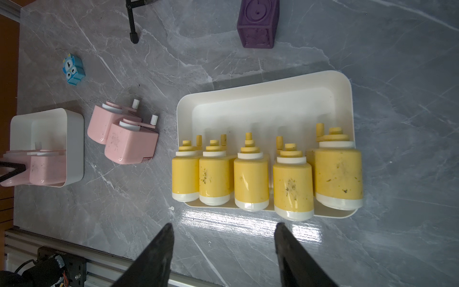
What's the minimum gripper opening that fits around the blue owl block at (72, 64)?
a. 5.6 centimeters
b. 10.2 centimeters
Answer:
a.
